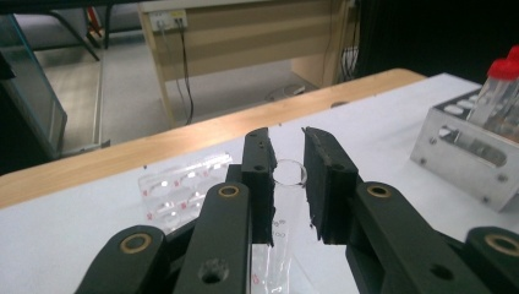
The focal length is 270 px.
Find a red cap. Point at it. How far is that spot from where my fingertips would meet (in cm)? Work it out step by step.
Where the fingertips would meet: at (282, 151), depth ≈ 11.2 cm
Red cap: at (503, 70), depth ≈ 22.9 cm
Forward = object depth - fingertip depth = 22.9 - 11.2 = 11.7 cm
Right of the fingertips ≈ 20.2 cm
Down from the fingertips ≈ -6.8 cm
Distance = sqrt(forward^2 + right^2 + down^2) = sqrt(11.7^2 + 20.2^2 + (-6.8)^2) = 24.3 cm
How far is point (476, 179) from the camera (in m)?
0.272
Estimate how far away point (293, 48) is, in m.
1.629
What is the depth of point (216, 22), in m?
1.366
